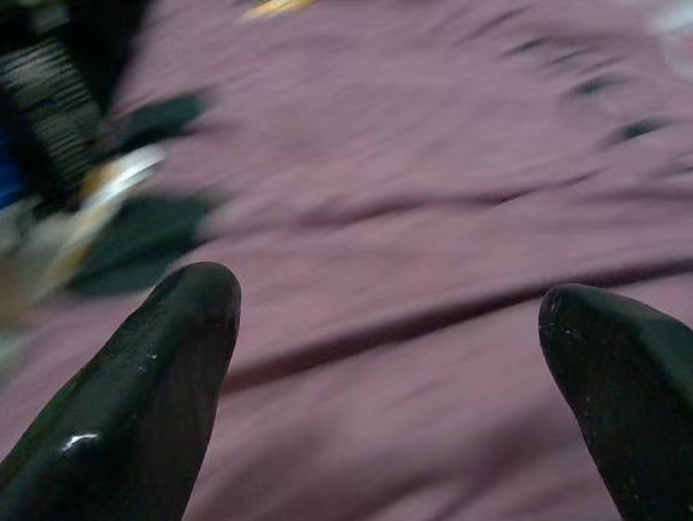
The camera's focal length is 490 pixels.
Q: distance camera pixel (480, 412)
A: About 0.131 m.
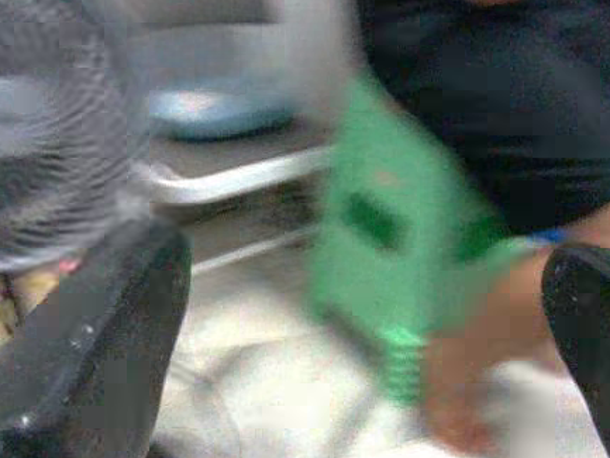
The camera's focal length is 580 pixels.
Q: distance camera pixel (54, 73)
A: About 0.502 m.
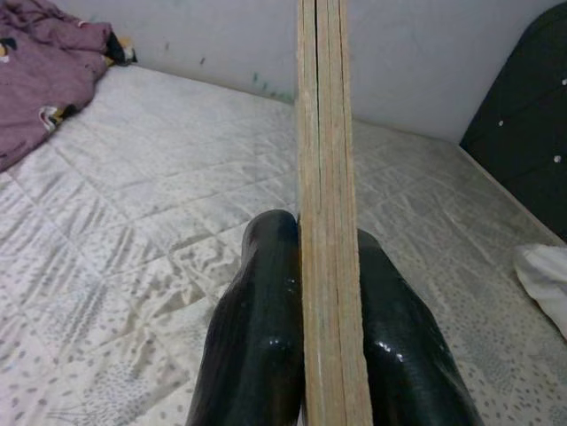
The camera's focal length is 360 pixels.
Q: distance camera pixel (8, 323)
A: About 0.399 m.
